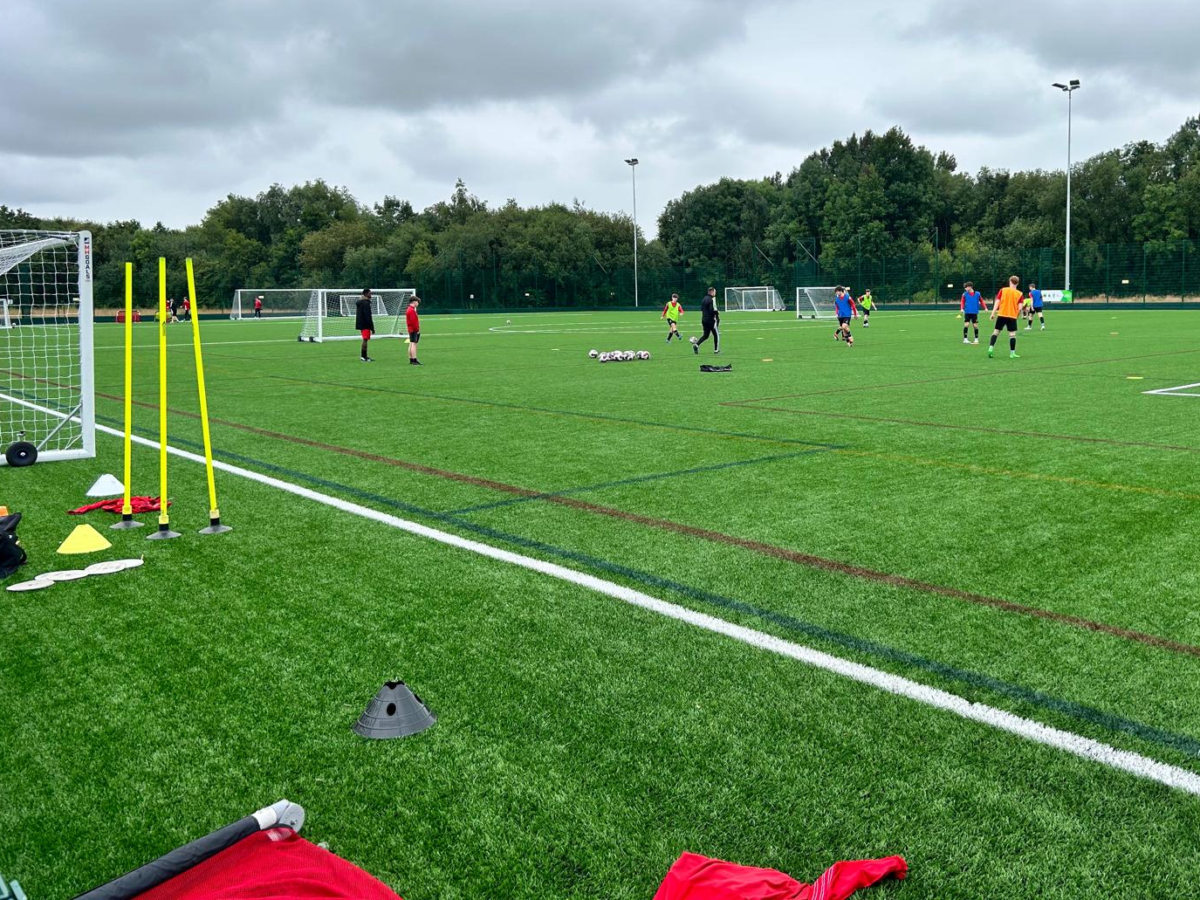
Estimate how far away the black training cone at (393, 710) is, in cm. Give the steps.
Edge pixels: (355, 722), (435, 722)
True span ≈ 30.7 cm
Span in pixels = 435 − 355 = 80 px
Focal length ≈ 960 px
Distance = focal length × true span ÷ span in pixels = 960 × 30.7 ÷ 80 = 368.4 cm
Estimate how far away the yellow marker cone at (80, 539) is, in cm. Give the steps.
Edge pixels: (56, 550), (110, 541)
True span ≈ 35.8 cm
Span in pixels = √((110 − 56)² + (550 − 541)²) = 55 px
Distance = focal length × true span ÷ span in pixels = 960 × 35.8 ÷ 55 = 624.9 cm
